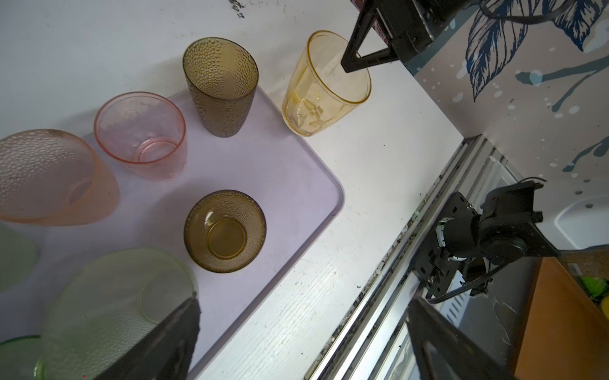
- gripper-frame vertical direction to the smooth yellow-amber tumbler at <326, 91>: up
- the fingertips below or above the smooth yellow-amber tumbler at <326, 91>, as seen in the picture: below
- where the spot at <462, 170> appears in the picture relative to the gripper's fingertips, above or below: above
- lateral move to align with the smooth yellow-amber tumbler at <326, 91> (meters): right by 0.03
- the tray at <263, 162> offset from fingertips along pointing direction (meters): 0.24
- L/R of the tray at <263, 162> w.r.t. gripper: left
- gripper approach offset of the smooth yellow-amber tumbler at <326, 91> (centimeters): 18
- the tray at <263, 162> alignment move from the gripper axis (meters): left by 0.06, down by 0.03
